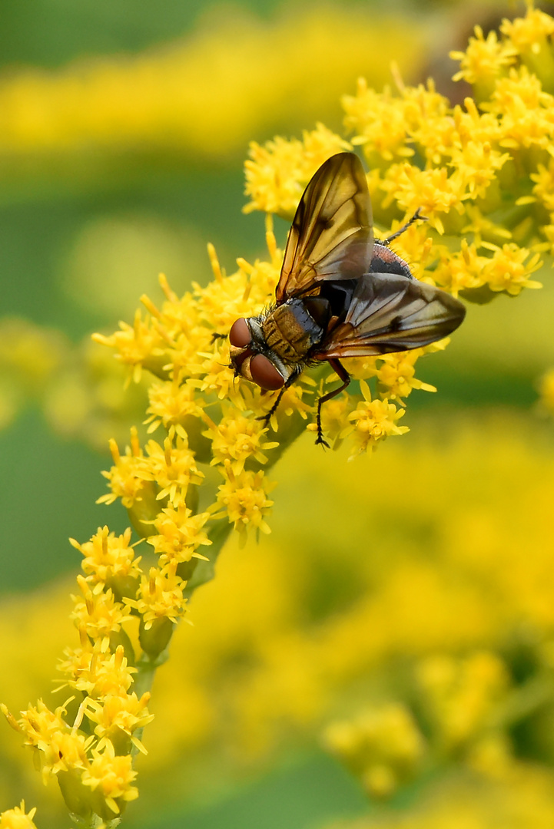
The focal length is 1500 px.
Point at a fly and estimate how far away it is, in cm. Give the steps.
Location: (338, 292)
Opposite edges: (267, 421), (361, 163)
Apparent size = sqrt((361 - 267)^2 + (421 - 163)^2) = 275 px
True size ≈ 1.4 cm
Depth = focal length * true size / apparent size = 1500 * 1.4 / 275 = 7.6 cm
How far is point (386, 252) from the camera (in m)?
0.073
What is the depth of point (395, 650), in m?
0.110
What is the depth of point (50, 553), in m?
0.110
